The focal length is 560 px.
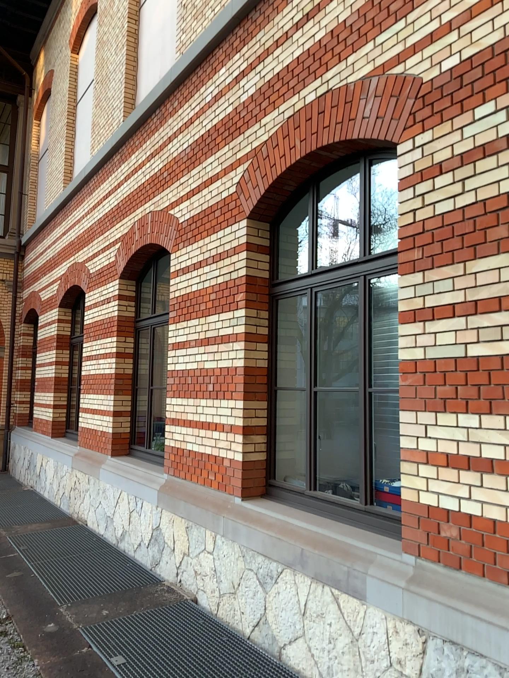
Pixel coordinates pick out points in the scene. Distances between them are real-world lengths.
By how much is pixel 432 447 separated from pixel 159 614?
2.68m

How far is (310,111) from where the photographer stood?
4129mm

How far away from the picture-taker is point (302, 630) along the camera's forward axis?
11.7ft

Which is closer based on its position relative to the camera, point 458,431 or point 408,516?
point 458,431

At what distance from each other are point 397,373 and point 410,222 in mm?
864

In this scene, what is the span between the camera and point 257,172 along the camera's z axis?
184 inches

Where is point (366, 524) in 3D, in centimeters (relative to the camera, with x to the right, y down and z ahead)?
(73, 125, 363)

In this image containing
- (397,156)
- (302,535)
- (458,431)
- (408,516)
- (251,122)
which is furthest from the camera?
(251,122)

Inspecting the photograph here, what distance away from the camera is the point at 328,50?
400 centimetres

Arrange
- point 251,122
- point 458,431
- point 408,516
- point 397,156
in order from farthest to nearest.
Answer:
point 251,122 → point 397,156 → point 408,516 → point 458,431

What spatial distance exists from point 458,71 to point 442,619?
2.80m

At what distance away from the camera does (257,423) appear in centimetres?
468

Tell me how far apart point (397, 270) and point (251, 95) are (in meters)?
2.48

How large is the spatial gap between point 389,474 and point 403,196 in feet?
6.05

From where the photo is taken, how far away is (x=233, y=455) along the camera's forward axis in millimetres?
4754

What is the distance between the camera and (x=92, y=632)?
4.11 m

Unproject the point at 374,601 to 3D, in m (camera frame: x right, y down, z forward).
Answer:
(0.66, 1.49, 3.09)

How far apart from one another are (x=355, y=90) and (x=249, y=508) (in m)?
3.13

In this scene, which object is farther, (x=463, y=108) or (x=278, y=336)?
(x=278, y=336)

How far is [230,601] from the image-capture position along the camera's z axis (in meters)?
4.36

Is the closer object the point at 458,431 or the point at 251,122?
the point at 458,431

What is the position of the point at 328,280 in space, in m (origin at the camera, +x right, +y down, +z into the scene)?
(0.57, -0.38, 4.23)

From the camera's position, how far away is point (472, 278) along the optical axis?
9.25ft
